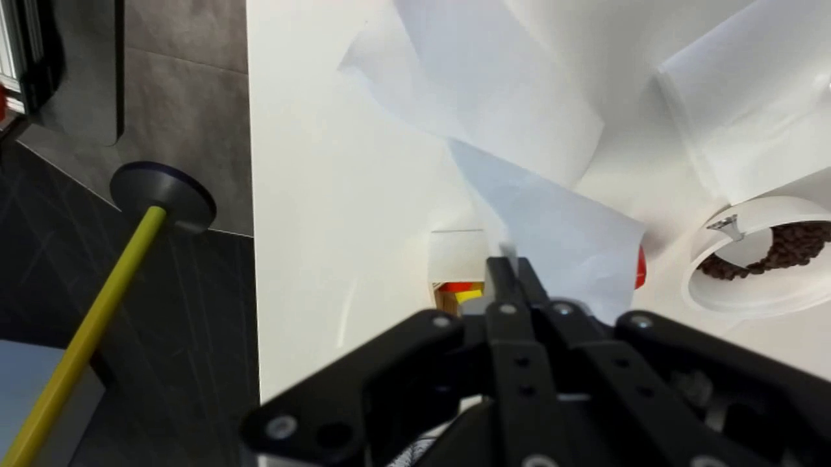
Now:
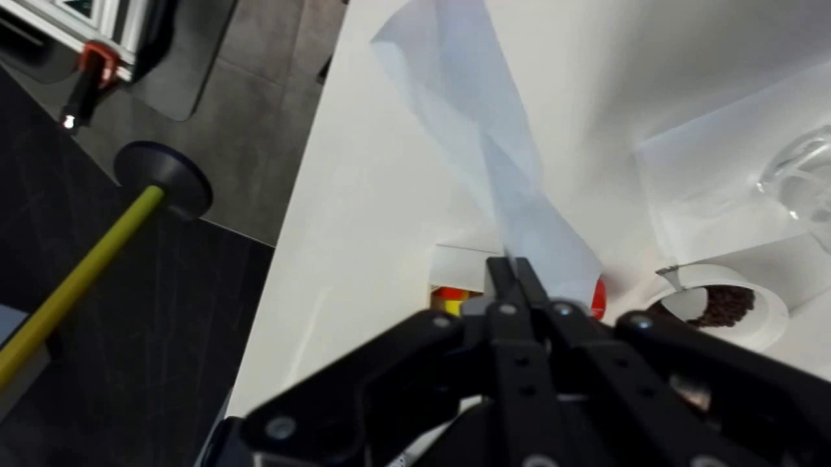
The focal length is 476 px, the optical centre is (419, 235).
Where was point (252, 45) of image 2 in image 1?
[214, 38]
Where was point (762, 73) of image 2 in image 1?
out of view
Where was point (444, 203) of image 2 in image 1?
[431, 183]
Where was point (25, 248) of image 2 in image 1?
[52, 288]
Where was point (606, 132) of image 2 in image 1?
[616, 58]
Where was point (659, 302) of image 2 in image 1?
[713, 254]
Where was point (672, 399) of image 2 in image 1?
on the gripper
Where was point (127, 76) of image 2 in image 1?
[20, 108]
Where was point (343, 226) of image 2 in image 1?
[323, 229]
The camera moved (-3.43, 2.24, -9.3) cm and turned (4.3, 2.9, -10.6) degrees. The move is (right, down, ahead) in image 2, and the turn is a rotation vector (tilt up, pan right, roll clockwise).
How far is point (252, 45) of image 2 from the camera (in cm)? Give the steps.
Match in image 1: (214, 38)
Lens distortion: small
With the camera's turn undone = (214, 38) rotated by (-4.3, -2.9, 10.6) degrees = (228, 39)
Shift in x = 228 − 252 = -24 px
Pixels from centre = 228 − 419 = -191 px
Depth = (focal length × move right − pixels from centre × move ahead) / shift = (476 × (-3.43) − (-191) × (-9.3)) / (-24) = (-1632.68 − 1776.3) / (-24) = -3408.98 / (-24) = 142.0 cm
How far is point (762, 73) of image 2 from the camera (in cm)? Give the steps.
Match in image 1: out of view, so can't triangulate
Estimated depth ≈ 39.0 cm
